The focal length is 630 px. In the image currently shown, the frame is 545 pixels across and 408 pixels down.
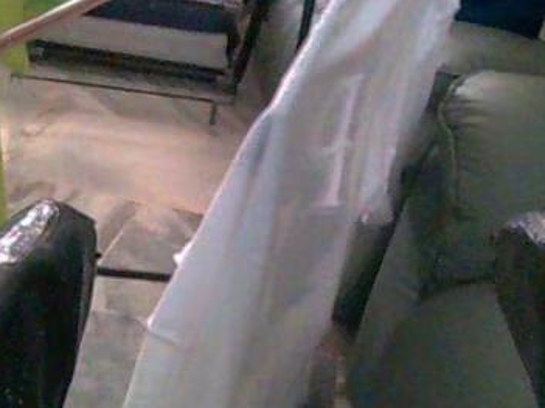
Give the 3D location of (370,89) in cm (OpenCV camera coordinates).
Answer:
(7.4, -8.8, 48.7)

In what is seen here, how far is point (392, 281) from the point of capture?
30.51 inches

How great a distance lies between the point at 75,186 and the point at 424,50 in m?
0.92

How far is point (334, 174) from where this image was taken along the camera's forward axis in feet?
1.57

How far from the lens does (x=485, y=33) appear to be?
2.897 ft

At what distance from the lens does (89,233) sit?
9.5 cm

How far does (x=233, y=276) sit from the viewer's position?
422mm

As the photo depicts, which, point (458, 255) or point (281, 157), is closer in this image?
point (281, 157)

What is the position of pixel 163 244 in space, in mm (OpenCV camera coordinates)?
(-211, 77, 1222)

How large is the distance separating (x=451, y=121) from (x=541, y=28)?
1.252 ft

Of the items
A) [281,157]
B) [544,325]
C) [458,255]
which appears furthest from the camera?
[458,255]

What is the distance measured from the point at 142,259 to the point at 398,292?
57.4 cm

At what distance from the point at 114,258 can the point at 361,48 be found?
85.2 cm

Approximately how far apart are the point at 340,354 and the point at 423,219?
34.6 cm

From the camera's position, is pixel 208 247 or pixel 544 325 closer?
pixel 544 325

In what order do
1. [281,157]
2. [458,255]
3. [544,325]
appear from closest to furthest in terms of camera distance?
1. [544,325]
2. [281,157]
3. [458,255]

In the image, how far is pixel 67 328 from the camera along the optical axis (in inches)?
3.34

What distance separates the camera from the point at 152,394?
0.47 metres

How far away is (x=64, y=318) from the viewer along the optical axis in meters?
0.08

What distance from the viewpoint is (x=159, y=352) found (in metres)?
0.45

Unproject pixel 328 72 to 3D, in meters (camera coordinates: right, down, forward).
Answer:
(0.035, -0.084, 0.401)

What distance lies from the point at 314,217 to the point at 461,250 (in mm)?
236

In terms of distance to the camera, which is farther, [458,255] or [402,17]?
[458,255]
